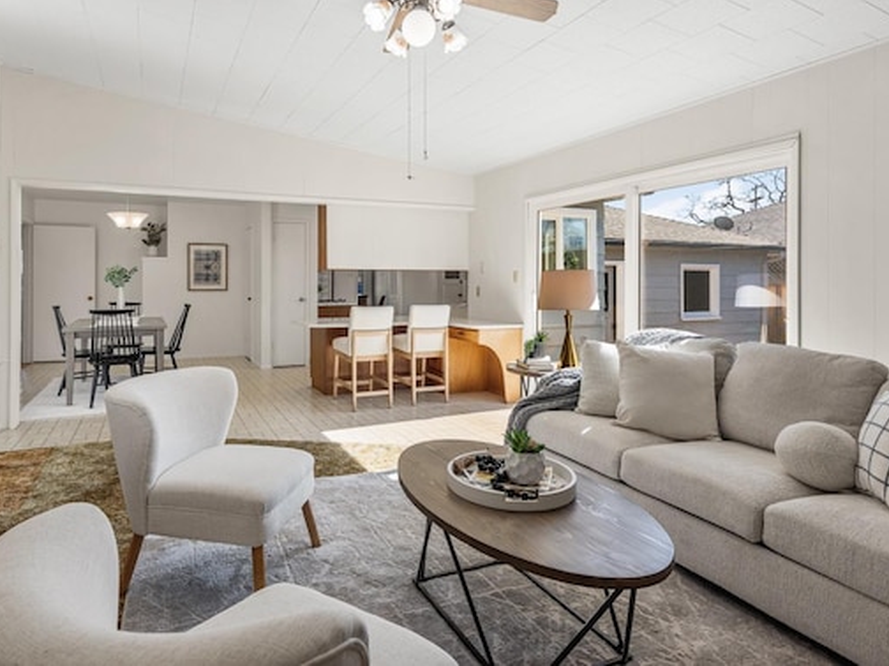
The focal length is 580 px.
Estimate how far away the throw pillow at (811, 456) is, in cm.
212.5
